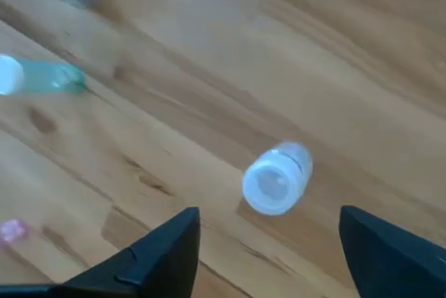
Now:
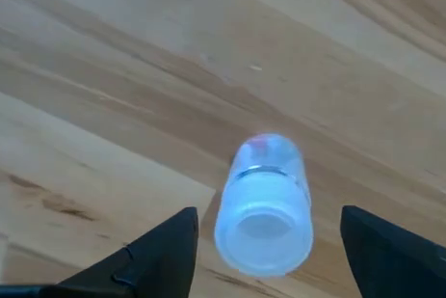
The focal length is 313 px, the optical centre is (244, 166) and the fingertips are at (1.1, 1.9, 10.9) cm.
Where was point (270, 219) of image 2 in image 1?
[273, 172]
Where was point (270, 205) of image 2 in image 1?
[275, 165]
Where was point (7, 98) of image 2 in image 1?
[137, 109]
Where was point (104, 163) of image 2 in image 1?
[183, 153]
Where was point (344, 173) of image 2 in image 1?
[342, 175]
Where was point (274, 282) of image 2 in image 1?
[286, 258]
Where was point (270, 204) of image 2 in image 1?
[275, 165]
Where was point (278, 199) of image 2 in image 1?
[282, 163]
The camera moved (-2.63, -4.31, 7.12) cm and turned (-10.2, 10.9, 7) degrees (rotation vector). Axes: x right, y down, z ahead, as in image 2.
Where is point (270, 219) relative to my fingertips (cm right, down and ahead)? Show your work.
In image 1: (273, 172)
Lens distortion: small
Without the rotation = (273, 172) rotated by (10.2, -10.9, -7) degrees = (210, 116)
Shift in y = 116 − 219 = -103 px
Pixels from centre = 116 − 166 = -50 px
Depth = (focal length × move down − pixels from centre × move ahead) ÷ shift = (313 × (-4.31) − (-50) × 7.12) ÷ (-103) = (-1349.03 − (-356)) ÷ (-103) = -993.03 ÷ (-103) = 9.6 cm
Right of the camera = (x − centre x) × depth ÷ focal length = (270 − 244) × 9.6 ÷ 313 = 0.8 cm
Down from the camera = (y − centre y) × depth ÷ focal length = (219 − 166) × 9.6 ÷ 313 = 1.6 cm
From the fingertips = (right, down, depth) − fingertips = (0.8, 1.6, 9.6) − (1.1, 1.9, 10.9) = (-0.3, -0.3, -1.3) cm
Between the fingers? yes
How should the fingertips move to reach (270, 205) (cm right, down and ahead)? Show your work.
In image 1: (275, 165)
Lens distortion: small
Without the rotation = (275, 165) rotated by (10.2, -10.9, -7) degrees = (211, 108)
Shift in y = 108 − 205 = -97 px
Pixels from centre = 108 − 166 = -58 px
Depth = (focal length × move down − pixels from centre × move ahead) ÷ shift = (313 × (-4.31) − (-58) × 7.12) ÷ (-97) = (-1349.03 − (-412.96)) ÷ (-97) = -936.07 ÷ (-97) = 9.7 cm
Right of the camera = (x − centre x) × depth ÷ focal length = (270 − 244) × 9.7 ÷ 313 = 0.8 cm
Down from the camera = (y − centre y) × depth ÷ focal length = (205 − 166) × 9.7 ÷ 313 = 1.2 cm
From the fingertips = (right, down, depth) − fingertips = (0.8, 1.2, 9.7) − (1.1, 1.9, 10.9) = (-0.3, -0.7, -1.2) cm
Between the fingers? maybe
